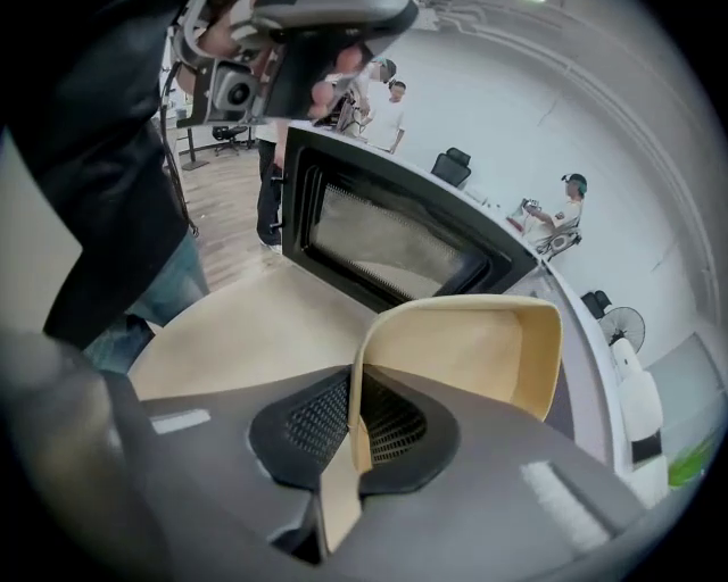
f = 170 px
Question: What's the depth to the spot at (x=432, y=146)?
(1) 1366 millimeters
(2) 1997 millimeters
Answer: 2

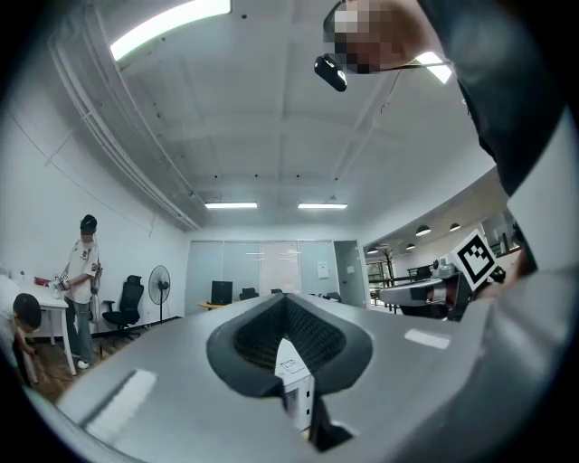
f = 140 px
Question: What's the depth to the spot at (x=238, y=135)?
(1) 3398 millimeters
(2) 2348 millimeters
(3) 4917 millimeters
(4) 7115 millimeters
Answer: 2

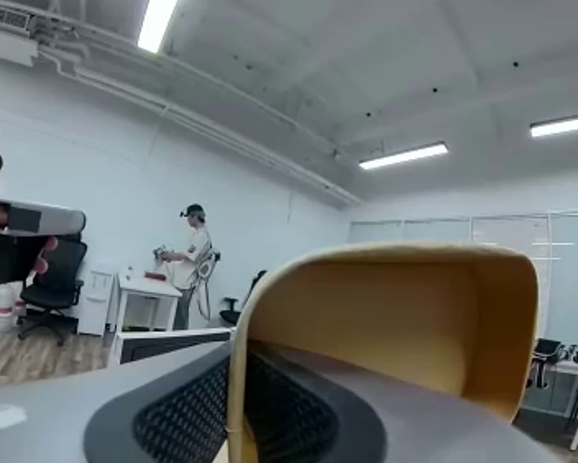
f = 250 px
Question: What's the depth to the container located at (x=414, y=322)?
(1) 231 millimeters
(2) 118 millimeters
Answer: 2

